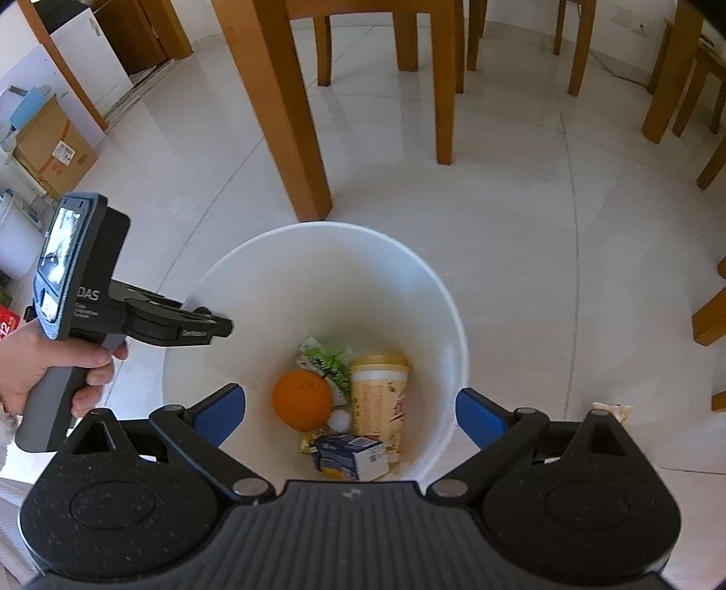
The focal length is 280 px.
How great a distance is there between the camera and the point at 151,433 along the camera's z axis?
6.8 cm

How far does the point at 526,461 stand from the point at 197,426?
0.371 ft

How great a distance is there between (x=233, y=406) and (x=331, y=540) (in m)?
0.093

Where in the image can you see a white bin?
(318, 236)

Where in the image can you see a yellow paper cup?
[379,395]

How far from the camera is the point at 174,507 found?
39 mm

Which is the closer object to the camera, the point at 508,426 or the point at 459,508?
the point at 459,508

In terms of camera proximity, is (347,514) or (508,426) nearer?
(347,514)

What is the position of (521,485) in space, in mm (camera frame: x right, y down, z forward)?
(38, 45, 50)

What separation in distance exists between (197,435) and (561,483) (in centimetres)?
10.3

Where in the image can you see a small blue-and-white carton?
(352, 456)

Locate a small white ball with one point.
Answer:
(339, 420)

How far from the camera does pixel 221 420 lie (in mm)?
103

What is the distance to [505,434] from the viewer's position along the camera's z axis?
0.074 metres

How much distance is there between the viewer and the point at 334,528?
4.2 centimetres

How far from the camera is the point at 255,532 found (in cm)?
3.8

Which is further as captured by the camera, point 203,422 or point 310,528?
point 203,422

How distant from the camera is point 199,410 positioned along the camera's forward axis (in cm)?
8.8

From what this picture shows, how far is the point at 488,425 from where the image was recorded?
0.096 metres

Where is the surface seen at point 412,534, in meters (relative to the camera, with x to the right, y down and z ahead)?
(0.010, 0.045, 0.040)

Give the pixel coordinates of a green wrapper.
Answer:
(325,363)

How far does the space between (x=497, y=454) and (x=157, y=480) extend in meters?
0.092

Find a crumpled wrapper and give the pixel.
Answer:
(613, 411)
